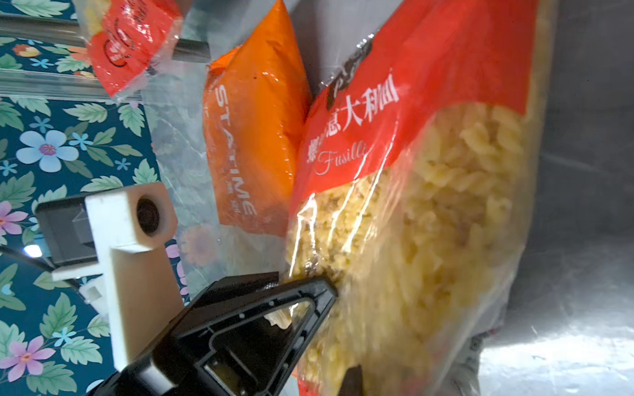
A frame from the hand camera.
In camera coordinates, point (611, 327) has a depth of 4 in.
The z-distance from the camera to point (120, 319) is 6 in.
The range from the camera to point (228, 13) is 14 in.
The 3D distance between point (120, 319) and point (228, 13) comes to 13 in.
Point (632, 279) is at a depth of 4 in.
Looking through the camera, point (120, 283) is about 6 in away.
